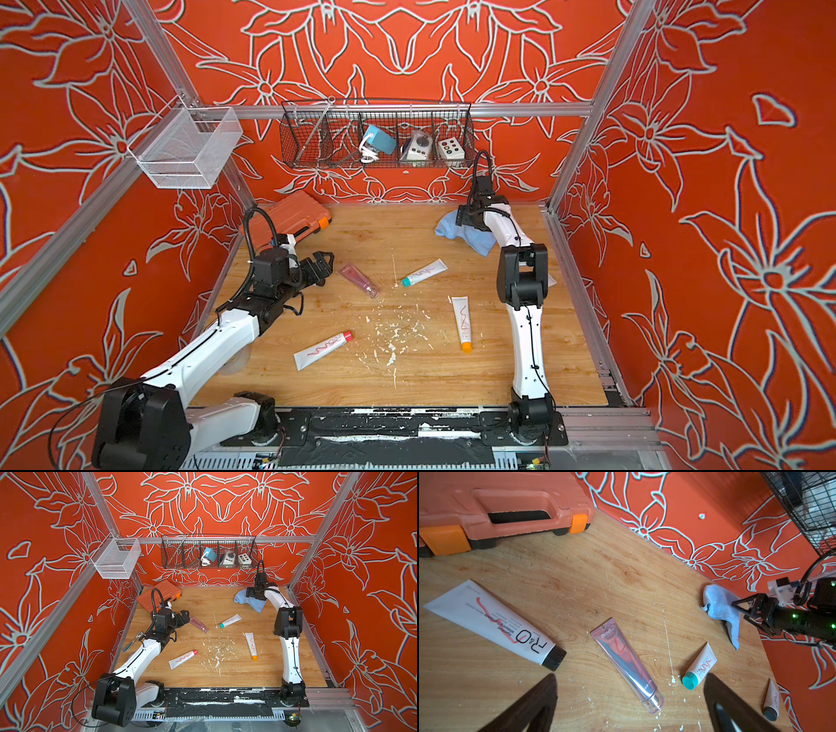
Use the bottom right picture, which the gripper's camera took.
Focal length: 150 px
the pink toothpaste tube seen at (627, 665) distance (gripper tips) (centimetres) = 15.9
